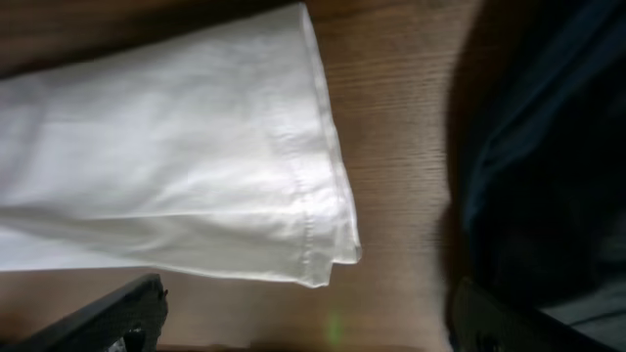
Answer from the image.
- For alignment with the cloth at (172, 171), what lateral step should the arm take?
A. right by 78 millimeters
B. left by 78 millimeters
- B. left by 78 millimeters
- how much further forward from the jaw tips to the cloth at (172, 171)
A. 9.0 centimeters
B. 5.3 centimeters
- A. 9.0 centimeters
